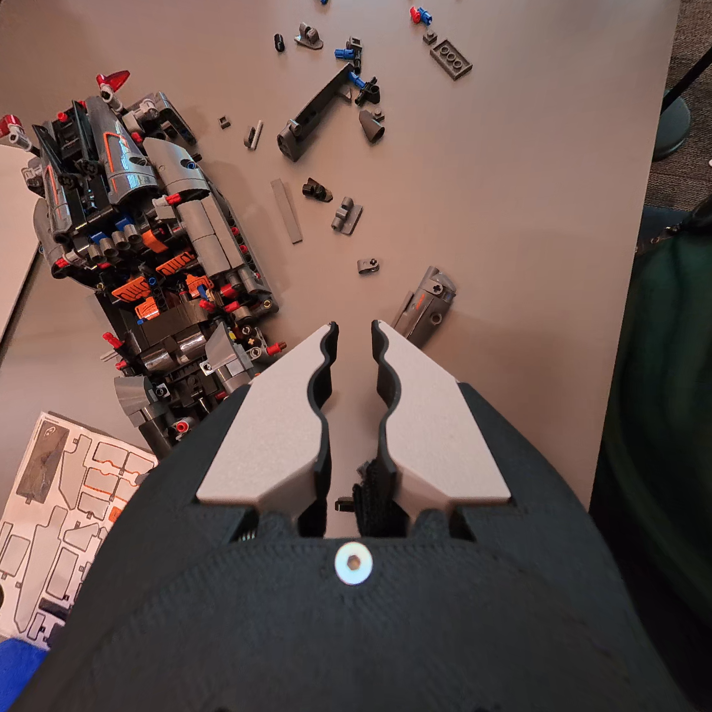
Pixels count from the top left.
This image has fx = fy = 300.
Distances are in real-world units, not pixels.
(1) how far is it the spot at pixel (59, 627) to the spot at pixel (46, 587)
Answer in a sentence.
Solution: The spot at pixel (59, 627) and the spot at pixel (46, 587) are 1.1 inches apart.
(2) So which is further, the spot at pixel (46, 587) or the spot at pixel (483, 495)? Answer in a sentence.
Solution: Between the spot at pixel (46, 587) and the spot at pixel (483, 495), the one lying at greater depth is the spot at pixel (46, 587).
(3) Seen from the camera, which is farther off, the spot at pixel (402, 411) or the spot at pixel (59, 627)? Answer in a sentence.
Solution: Of the spot at pixel (402, 411) and the spot at pixel (59, 627), the one sitting further away is the spot at pixel (59, 627).
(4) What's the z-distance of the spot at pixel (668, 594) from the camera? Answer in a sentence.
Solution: From the lens, the spot at pixel (668, 594) is about 8.0 inches away.
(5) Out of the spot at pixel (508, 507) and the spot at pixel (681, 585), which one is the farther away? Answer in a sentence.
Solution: Of the spot at pixel (508, 507) and the spot at pixel (681, 585), the more remote from the camera is the spot at pixel (681, 585).
